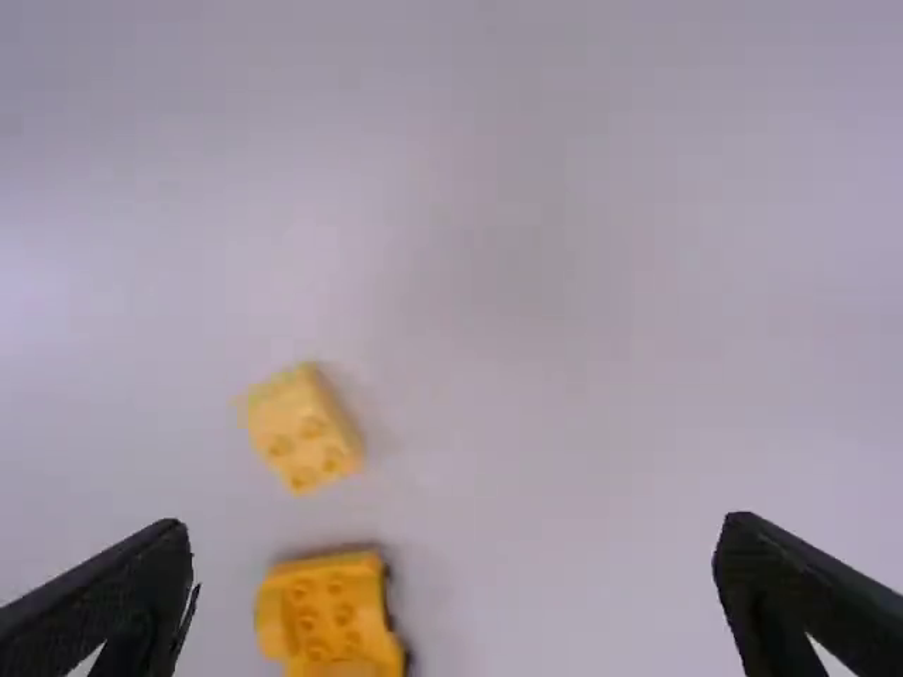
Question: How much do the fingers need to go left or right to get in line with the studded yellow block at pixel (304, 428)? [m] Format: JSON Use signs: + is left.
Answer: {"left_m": 0.062}

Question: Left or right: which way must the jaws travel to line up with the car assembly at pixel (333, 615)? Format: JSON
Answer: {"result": "left"}

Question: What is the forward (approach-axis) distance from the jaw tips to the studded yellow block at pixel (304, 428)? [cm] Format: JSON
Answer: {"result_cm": 11.8}

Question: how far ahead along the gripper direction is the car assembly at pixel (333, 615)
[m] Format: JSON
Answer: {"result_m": 0.095}

